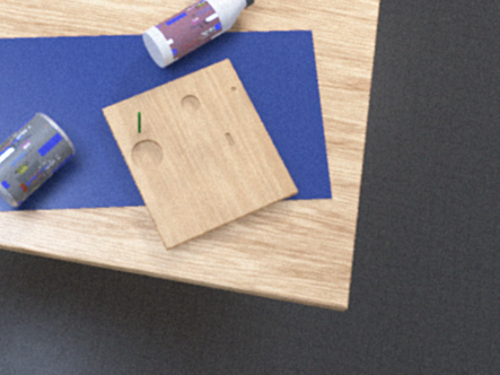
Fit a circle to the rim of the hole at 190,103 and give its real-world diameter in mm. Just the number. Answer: 27
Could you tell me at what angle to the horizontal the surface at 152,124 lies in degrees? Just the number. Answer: 0
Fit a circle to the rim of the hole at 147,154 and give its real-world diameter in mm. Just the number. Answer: 44
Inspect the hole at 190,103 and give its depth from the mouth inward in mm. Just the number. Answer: 6
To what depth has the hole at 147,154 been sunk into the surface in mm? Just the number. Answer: 7
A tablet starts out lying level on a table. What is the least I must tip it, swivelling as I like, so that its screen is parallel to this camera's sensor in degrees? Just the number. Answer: 19
